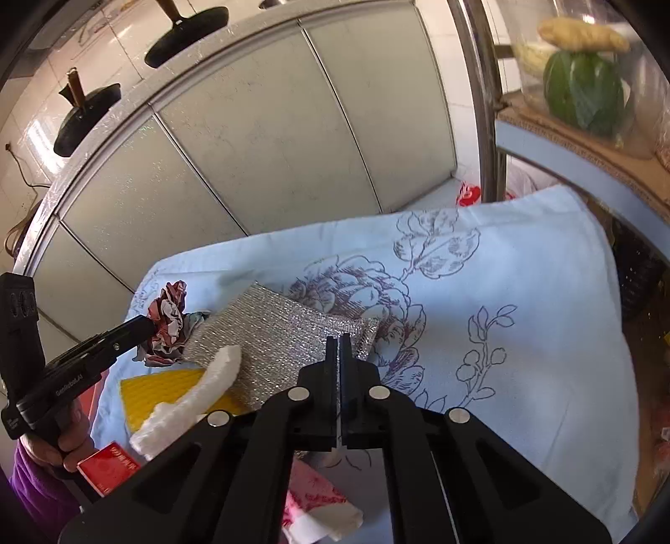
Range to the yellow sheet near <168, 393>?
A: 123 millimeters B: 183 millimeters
A
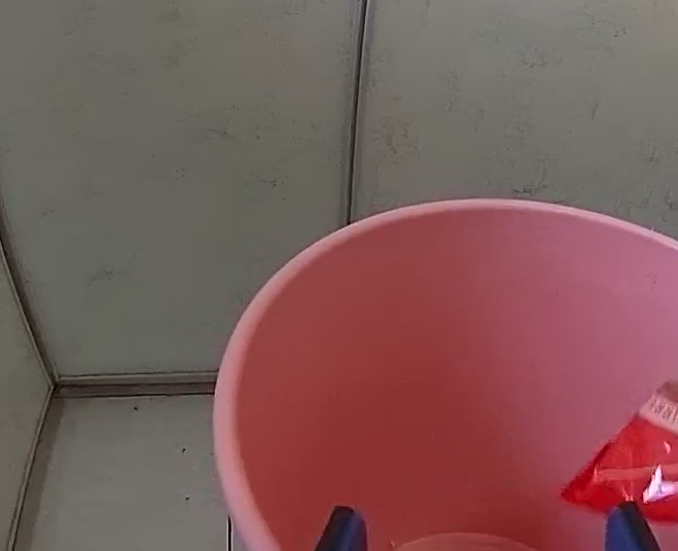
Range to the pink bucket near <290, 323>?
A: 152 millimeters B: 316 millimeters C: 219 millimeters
C
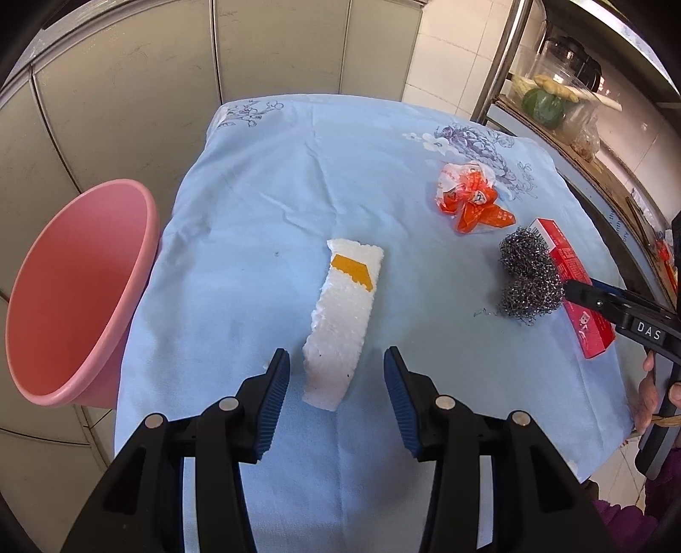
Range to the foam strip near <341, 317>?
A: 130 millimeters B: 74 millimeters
A
